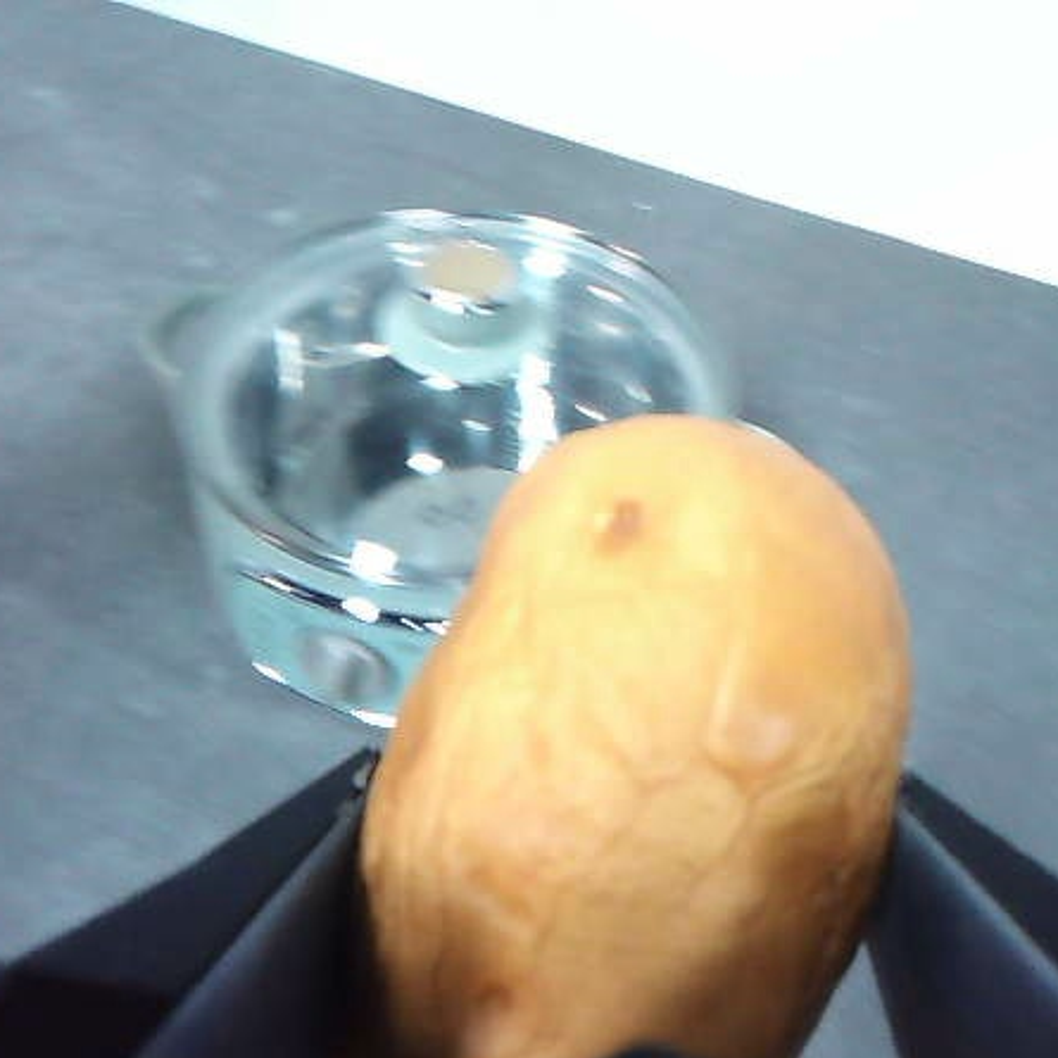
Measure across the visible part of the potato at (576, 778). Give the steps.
True size ≈ 4.7 cm
Edge pixels: (389, 747), (886, 830)
Apparent size = √((886 - 389)² + (830 - 747)²) = 504 px
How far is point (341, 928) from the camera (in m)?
0.12
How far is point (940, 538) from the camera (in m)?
0.63
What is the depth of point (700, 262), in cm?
77.7
